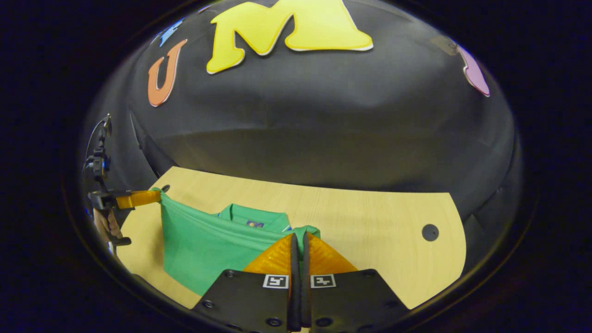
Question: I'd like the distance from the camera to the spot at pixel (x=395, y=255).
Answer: 189mm

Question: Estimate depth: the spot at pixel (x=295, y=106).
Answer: 247mm

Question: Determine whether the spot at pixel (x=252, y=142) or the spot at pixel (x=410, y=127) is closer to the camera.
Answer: The spot at pixel (x=410, y=127)

